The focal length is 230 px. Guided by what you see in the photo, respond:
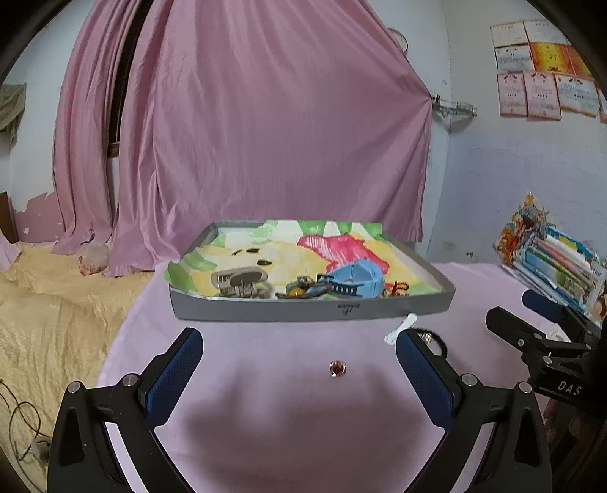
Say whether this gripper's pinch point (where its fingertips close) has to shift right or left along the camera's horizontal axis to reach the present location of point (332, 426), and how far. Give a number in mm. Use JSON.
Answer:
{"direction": "right", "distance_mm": 23}

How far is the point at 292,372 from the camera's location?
17.9 centimetres

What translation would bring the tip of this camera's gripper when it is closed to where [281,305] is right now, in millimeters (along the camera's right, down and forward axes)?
(-17, 4, 88)

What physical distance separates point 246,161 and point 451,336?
0.960 meters

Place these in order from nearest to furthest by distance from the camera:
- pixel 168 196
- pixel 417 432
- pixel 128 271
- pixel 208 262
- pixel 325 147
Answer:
pixel 417 432, pixel 208 262, pixel 128 271, pixel 168 196, pixel 325 147

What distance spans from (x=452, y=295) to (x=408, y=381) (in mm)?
147

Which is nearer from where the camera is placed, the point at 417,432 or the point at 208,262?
the point at 417,432

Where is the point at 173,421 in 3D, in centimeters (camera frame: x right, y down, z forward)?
(-8.9, 11.0, 11.8)

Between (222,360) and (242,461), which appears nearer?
(242,461)

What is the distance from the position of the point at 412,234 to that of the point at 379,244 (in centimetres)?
96.5

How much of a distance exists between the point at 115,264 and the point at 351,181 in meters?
1.107

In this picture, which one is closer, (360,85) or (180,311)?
(180,311)

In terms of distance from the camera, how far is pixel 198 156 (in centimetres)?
83.4

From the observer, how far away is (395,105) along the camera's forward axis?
924 millimetres

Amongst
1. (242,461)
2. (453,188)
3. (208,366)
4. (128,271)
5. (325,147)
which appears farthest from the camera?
(453,188)

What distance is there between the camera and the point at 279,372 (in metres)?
0.178

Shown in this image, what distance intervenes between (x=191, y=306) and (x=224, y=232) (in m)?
0.239

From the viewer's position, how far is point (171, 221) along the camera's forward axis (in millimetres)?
786

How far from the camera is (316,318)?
0.236m

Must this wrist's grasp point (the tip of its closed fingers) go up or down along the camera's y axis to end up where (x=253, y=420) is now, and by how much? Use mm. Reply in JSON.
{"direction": "down", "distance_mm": 74}

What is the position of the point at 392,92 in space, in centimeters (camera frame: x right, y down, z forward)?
(47.1, -88.3, 88.8)

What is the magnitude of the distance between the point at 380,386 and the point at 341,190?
3.317 ft

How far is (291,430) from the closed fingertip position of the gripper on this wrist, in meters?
0.080

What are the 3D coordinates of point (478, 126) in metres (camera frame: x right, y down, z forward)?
(1.024, -0.793, 0.860)

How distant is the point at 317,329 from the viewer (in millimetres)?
231

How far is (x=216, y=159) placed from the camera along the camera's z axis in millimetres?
869

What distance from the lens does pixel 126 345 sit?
0.550 ft
